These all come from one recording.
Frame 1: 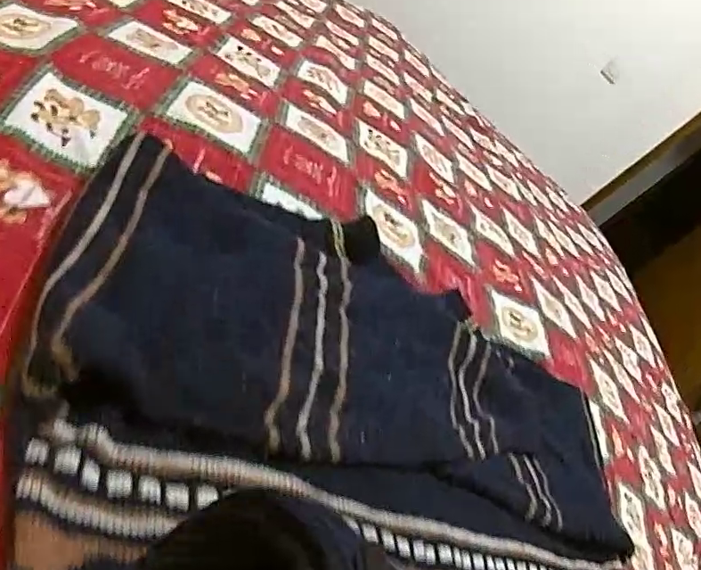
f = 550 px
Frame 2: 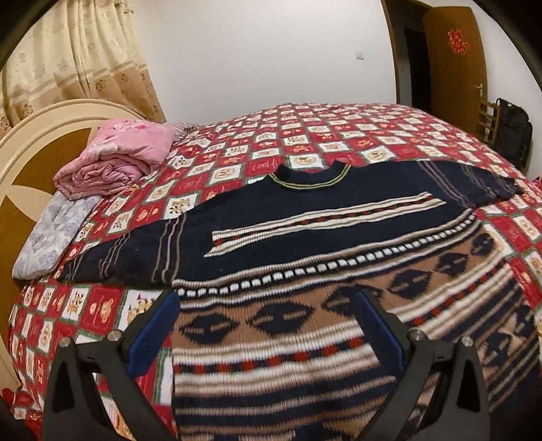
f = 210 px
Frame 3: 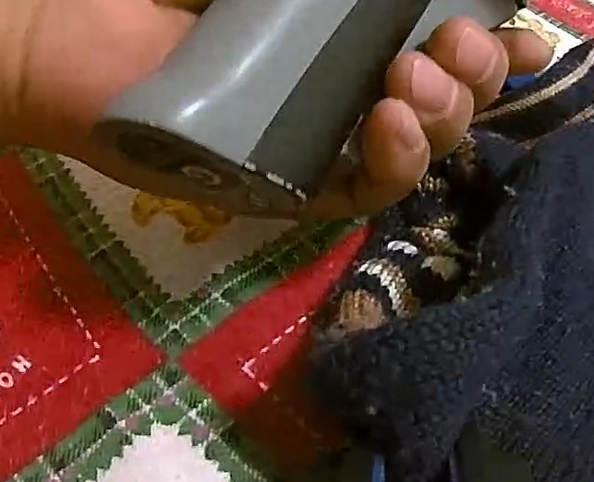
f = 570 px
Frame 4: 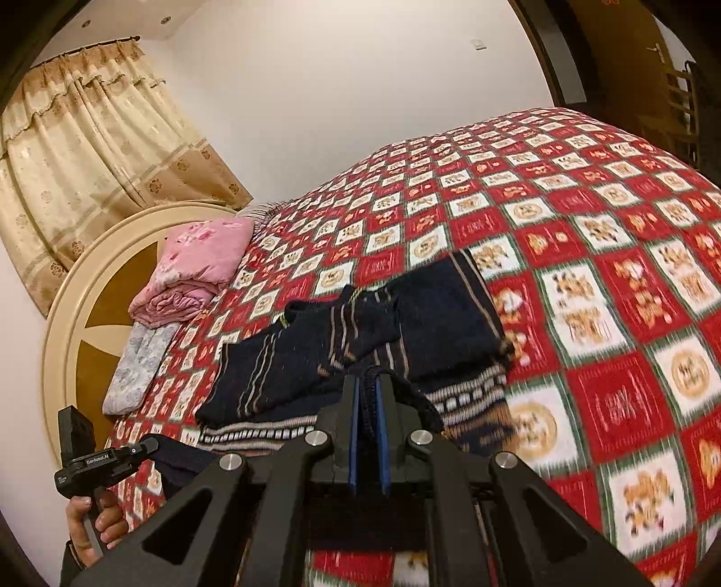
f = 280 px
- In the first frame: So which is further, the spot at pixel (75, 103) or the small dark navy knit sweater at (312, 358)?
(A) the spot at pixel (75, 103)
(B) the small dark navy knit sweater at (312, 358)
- A
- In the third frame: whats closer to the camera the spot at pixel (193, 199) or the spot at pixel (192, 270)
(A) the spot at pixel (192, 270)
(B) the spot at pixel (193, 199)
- B
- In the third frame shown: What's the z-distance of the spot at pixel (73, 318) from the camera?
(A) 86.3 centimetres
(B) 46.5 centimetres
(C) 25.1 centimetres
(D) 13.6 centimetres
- D
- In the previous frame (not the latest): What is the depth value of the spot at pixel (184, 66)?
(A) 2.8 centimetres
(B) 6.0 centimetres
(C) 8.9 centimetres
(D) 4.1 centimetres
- C
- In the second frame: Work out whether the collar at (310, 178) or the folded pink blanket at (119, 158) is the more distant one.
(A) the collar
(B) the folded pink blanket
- B
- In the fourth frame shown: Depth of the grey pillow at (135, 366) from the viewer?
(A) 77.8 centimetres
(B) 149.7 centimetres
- A
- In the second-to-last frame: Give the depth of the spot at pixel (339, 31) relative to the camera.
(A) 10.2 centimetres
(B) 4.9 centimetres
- A
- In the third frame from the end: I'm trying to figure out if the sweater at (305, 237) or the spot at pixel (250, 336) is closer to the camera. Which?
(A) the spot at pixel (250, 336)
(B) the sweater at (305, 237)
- A
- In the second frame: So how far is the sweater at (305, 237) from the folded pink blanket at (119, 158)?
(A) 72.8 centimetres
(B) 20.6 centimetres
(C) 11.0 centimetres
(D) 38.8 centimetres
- A
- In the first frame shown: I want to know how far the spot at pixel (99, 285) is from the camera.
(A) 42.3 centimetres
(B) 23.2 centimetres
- B
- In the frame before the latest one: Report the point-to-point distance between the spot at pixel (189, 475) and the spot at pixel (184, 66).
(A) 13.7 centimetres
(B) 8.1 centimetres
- B
